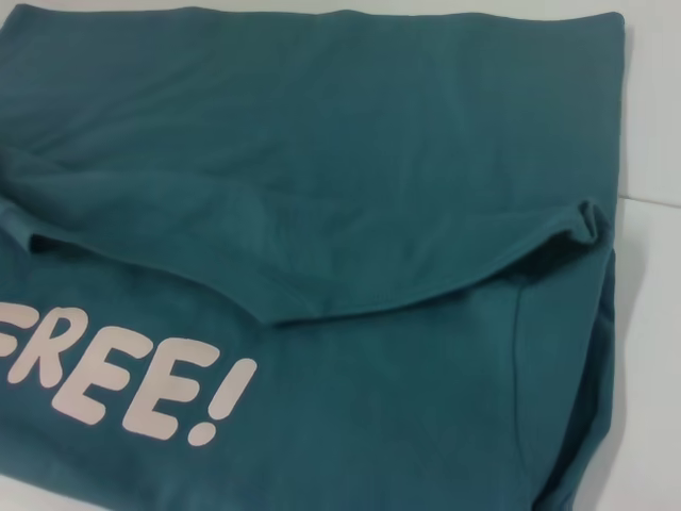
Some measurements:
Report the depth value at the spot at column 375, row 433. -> The picture puts the spot at column 375, row 433 at a depth of 30.0 cm.
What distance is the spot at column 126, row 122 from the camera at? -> From the viewpoint of this photo, the spot at column 126, row 122 is 48.7 cm away.
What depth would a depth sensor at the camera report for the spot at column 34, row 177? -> From the lens, the spot at column 34, row 177 is about 45.6 cm away.
